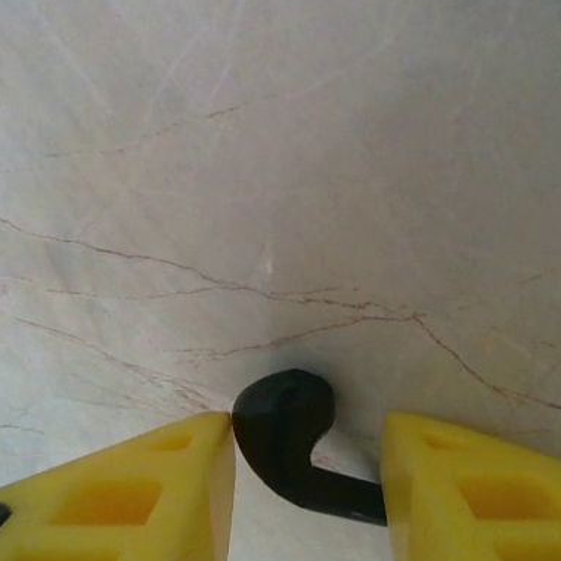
1. Where does the black earbud at <279, 414> sit relative to the end effector, in its frame, along all three axes? Measure in mm.
left: 4 mm / up: 7 mm / back: 1 mm
